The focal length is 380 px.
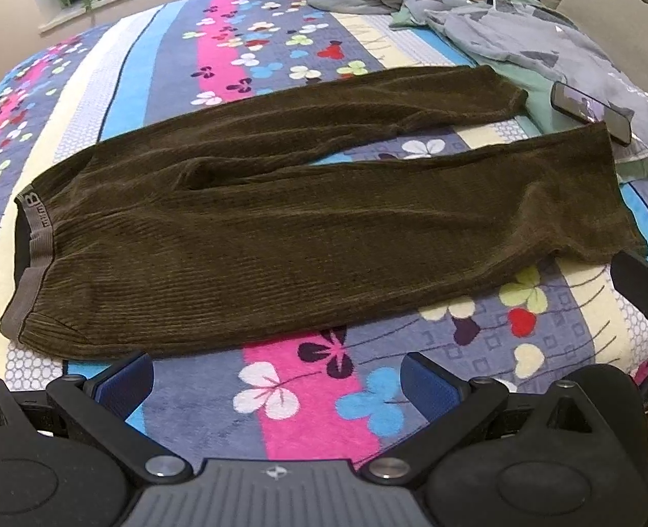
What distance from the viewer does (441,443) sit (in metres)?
0.069

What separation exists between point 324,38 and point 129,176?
63.1cm

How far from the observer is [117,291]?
400 millimetres

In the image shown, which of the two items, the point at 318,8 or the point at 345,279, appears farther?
the point at 318,8

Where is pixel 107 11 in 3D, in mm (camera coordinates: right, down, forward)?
(-1132, -1393, 1482)

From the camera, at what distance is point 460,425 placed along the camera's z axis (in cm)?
7.6

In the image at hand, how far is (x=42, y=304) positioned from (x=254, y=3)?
1.224 meters

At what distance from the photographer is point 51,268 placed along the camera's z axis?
1.329 feet

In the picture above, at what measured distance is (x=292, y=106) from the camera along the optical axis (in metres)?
0.633

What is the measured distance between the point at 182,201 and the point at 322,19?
800 mm

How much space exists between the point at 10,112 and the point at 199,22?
0.683 m

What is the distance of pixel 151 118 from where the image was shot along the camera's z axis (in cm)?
65.7

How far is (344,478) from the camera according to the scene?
0.192ft

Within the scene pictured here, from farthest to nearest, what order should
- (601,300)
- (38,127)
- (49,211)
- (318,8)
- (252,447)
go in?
(318,8) > (38,127) > (49,211) > (601,300) > (252,447)

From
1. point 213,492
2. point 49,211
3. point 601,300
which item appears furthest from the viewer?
point 49,211

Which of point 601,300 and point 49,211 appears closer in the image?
point 601,300

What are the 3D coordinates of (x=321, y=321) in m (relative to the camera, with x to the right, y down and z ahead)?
(-0.002, 0.059, 0.386)

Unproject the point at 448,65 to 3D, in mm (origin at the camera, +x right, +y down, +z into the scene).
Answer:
(298, -449, 758)

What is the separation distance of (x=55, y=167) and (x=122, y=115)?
22.1 centimetres

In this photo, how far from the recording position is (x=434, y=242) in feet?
1.455

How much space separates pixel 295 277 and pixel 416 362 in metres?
0.296

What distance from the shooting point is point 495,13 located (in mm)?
739
